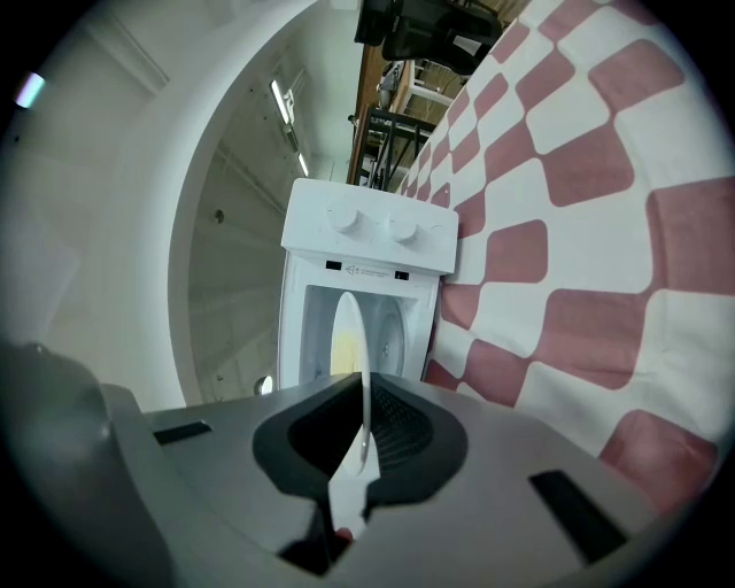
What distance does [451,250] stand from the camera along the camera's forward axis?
9.31 inches

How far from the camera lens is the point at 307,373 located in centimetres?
28.0

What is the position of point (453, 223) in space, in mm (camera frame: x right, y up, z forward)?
(125, 101, 234)

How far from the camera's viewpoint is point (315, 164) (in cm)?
469.9

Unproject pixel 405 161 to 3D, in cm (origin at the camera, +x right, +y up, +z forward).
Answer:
(37.1, 130.9, 148.8)

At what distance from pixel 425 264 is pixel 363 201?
119mm

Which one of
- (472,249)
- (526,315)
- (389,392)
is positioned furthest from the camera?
(472,249)

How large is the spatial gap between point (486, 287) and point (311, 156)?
6.567 metres

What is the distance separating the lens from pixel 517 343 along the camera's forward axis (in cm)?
13.7

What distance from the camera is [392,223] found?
205 millimetres

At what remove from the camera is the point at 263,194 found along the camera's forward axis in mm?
3316

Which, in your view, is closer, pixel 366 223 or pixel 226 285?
pixel 366 223

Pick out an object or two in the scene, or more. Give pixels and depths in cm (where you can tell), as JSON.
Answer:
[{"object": "plate", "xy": [348, 346]}, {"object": "microwave", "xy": [365, 258], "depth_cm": 22.4}]

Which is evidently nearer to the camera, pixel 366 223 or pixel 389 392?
pixel 389 392

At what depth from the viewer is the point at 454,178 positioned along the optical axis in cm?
27.5

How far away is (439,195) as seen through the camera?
1.081 ft

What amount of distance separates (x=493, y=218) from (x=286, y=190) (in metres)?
5.525

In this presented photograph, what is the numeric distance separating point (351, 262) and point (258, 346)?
504.2 cm
